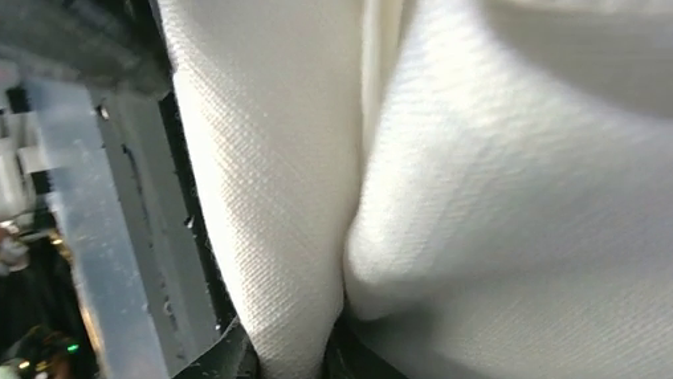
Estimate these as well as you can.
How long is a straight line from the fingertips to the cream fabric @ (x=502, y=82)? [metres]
0.098
